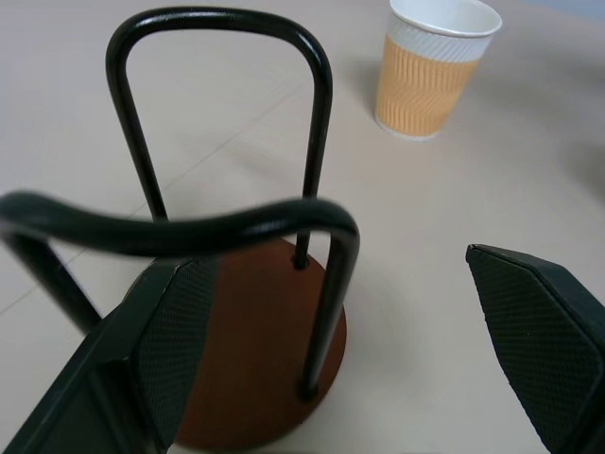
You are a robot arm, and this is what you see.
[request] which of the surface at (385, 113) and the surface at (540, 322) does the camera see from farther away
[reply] surface at (385, 113)
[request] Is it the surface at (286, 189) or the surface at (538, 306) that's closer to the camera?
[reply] surface at (538, 306)
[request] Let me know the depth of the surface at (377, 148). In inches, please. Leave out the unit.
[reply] 11
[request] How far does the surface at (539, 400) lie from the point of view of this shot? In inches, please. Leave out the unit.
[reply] 3
